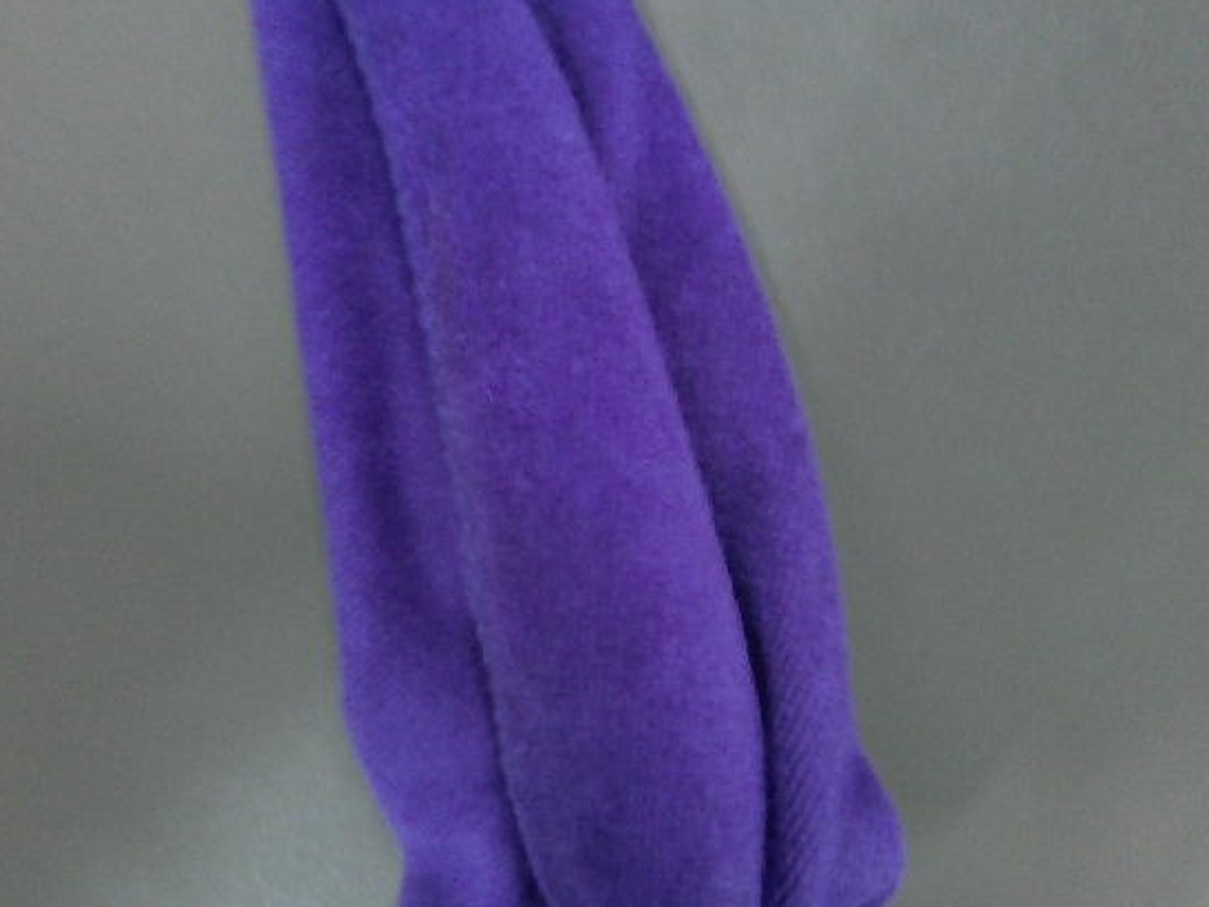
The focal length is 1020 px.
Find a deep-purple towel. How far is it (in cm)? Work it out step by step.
Position in the image: (535, 797)
Endpoints: (328, 518), (814, 456)
Span in pixels = sqrt((814 - 328)**2 + (518 - 456)**2) = 490 px
True span ~ 7.3 cm
Distance = focal length * true span / span in pixels = 1020 * 7.3 / 490 = 15.2 cm
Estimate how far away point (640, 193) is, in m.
0.150
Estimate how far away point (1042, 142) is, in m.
0.154
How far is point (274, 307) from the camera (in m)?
0.159
